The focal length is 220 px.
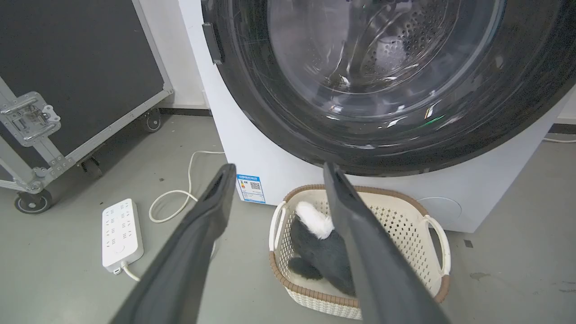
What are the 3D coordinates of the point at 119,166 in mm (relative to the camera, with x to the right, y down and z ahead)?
(-723, 43, 934)

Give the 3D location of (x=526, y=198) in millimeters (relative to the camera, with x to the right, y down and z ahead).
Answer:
(695, 122, 601)

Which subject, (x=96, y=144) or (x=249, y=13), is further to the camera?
(x=96, y=144)

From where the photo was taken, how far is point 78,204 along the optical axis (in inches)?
30.45

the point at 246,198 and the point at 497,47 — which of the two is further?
the point at 246,198

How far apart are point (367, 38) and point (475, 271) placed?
0.552 m

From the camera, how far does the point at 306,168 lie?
509 mm

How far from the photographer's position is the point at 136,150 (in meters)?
1.019

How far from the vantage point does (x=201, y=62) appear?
0.405 metres

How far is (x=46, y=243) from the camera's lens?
0.650m

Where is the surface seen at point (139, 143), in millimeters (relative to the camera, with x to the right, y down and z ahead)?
(-723, -62, 1062)

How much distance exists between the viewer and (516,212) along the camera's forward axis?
571 millimetres

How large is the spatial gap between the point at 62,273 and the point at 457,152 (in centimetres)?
97.1

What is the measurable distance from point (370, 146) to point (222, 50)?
0.958 ft

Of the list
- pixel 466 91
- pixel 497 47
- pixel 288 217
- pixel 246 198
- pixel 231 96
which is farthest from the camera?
pixel 246 198

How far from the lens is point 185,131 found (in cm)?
111.2

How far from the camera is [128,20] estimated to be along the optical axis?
2.845ft

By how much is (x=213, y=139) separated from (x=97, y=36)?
562 mm

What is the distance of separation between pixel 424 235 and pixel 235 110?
44.8 cm

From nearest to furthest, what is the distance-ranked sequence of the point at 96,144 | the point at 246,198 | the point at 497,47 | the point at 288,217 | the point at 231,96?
the point at 497,47
the point at 231,96
the point at 288,217
the point at 246,198
the point at 96,144

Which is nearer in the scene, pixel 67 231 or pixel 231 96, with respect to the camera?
pixel 231 96

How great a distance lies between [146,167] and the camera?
0.901m

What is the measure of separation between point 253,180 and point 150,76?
0.831 meters
